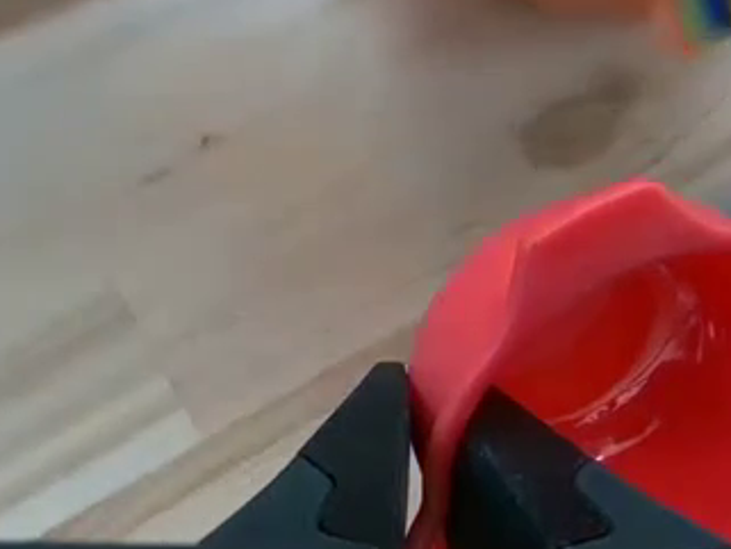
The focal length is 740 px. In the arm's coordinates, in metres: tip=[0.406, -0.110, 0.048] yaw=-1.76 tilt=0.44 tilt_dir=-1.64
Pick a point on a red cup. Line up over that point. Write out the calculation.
Red cup: at (661, 322)
Where the gripper would land: (297, 292)
Offset right in the image ≈ 0.036 m
Offset up in the image ≈ 0.009 m (as if seen from straight overhead; perspective puts the point's pixel below the landing spot)
Image right, in the arm's axes = (cos(yaw), sin(yaw)) = (cos(-1.76), sin(-1.76)) = (-0.188, -0.982)
Image up, in the arm's axes = (-sin(yaw), cos(yaw)) = (0.982, -0.188)
Move = offset right · image right + offset up · image up = 0.036 · (-0.188, -0.982) + 0.009 · (0.982, -0.188) = (0.002, -0.037) m
New position = tip + move = (0.406, -0.110) + (0.002, -0.037) = (0.408, -0.147) m
Distance to move = √(0.002² + (-0.037)²) = 0.037 m
Lined up to begin with (within 0.02 m)? 0.037 ≥ 0.02, so no
